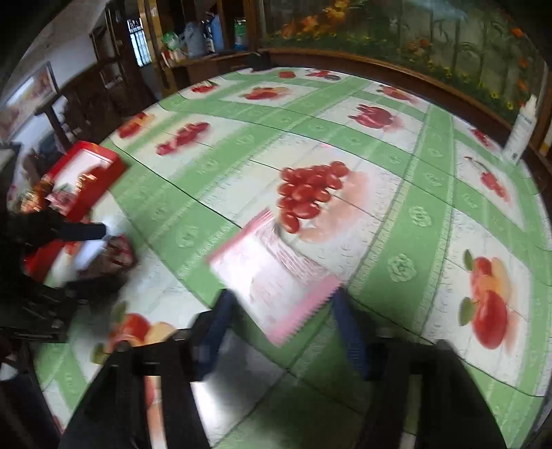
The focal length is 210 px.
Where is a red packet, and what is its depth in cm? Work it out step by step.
Position in the image: (278, 286)
Opposite edges: (240, 304), (296, 252)
Size in pixels = √((296 - 240)² + (304 - 252)²) = 76 px
True size ≈ 4.8 cm
Depth = focal length × true size / size in pixels = 210 × 4.8 / 76 = 13.3 cm
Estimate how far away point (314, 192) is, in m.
0.170
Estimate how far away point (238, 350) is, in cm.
10.9
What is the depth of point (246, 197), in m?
0.173
